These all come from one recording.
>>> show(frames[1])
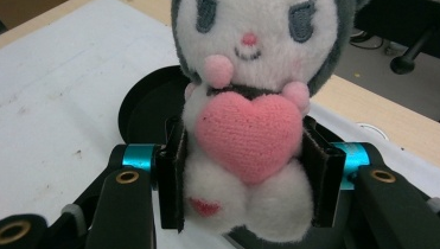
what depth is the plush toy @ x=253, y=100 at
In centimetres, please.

Approximately 7.8 cm.

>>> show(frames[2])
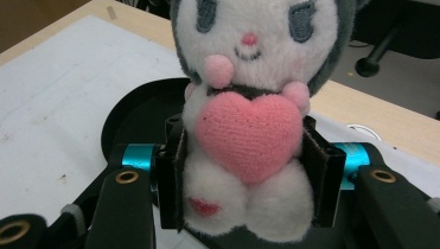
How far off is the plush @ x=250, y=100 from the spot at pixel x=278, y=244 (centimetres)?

Approximately 20.7 cm.

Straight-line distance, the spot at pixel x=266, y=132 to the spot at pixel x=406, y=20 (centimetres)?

Approximately 10.2 cm.

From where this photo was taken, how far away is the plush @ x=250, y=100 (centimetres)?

Approximately 7.8 cm.

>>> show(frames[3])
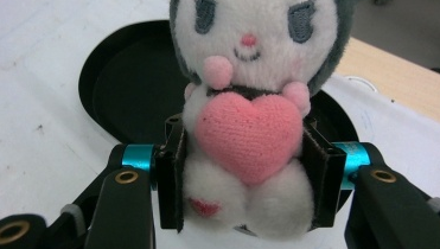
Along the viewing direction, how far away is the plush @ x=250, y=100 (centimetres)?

Approximately 7.9 cm.

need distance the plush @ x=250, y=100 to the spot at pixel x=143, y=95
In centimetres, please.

Approximately 23.5 cm.

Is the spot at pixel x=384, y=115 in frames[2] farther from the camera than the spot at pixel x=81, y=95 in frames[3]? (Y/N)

Y.

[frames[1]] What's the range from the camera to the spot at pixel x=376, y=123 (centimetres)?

Approximately 34.6 cm.

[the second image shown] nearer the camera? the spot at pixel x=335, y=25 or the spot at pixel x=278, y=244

The spot at pixel x=335, y=25.

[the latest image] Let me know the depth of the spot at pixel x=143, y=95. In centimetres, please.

Approximately 29.2 cm.

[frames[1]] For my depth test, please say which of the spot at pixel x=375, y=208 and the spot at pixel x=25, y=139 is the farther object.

The spot at pixel x=25, y=139.

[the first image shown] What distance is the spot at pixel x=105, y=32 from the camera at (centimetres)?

Approximately 45.6 cm.

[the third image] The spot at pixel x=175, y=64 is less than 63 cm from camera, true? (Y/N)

Y.

